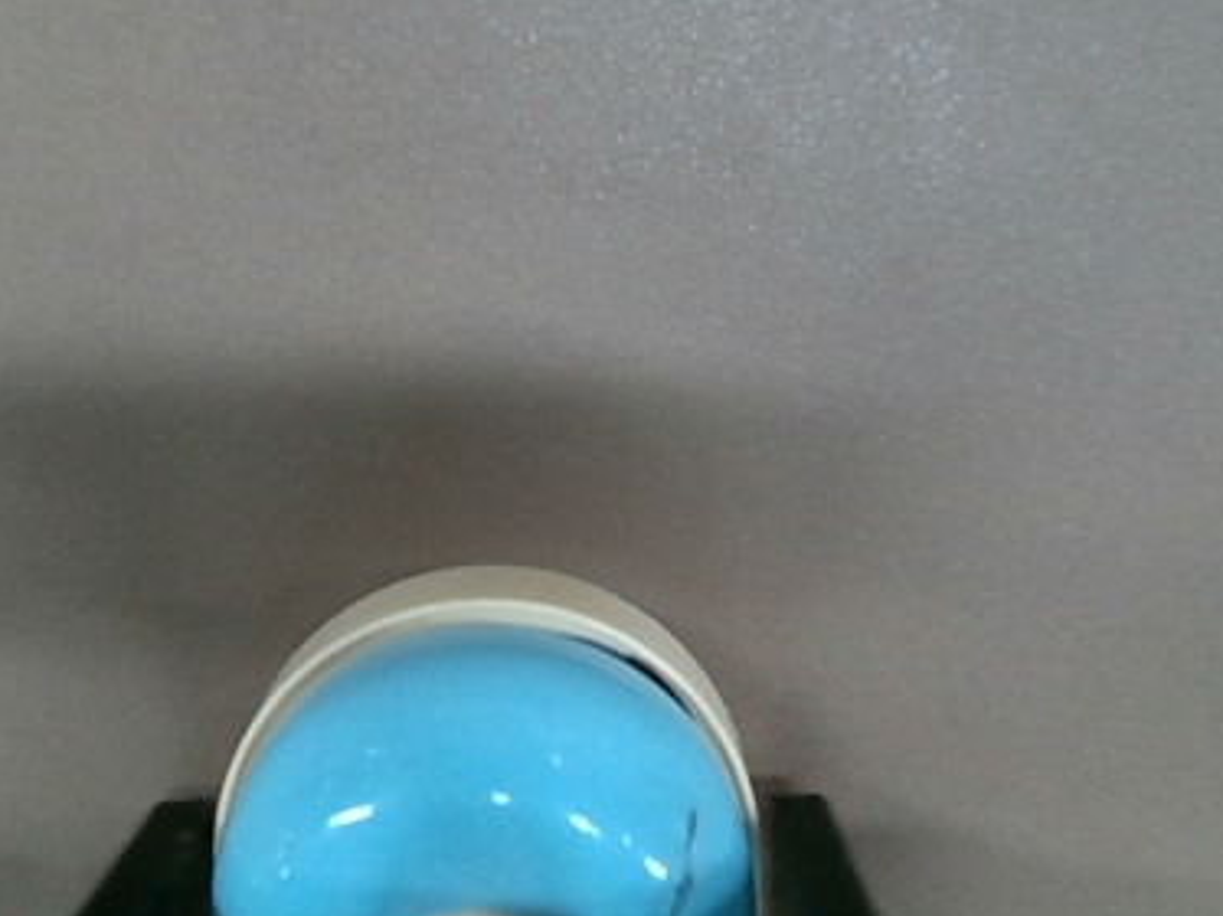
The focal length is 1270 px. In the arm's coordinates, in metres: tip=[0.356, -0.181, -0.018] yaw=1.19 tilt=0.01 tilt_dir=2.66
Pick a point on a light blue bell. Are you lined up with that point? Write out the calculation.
Light blue bell: at (492, 875)
Going straight down, the gripper lands at: (490, 848)
Gap right in the picture ≈ 0.003 m
Gap up in the picture ≈ 0.019 m, ignoring height (the point only appears below the landing spot because of the viewpoint)
Picture right, in the arm's axes = (cos(yaw), sin(yaw)) = (cos(1.19), sin(1.19)) = (0.372, 0.928)
Picture up, in the arm's axes = (-sin(yaw), cos(yaw)) = (-0.928, 0.372)
Move = gap right × picture right + gap up × picture up = 0.003 × (0.372, 0.928) + 0.019 × (-0.928, 0.372) = (-0.017, 0.010) m
New position = tip + move = (0.356, -0.181) + (-0.017, 0.010) = (0.339, -0.171) m
Distance to move = √((-0.017)² + 0.010²) = 0.01972 m
Lined up (within 0.02 m)? 0.01972 < 0.02, so yes
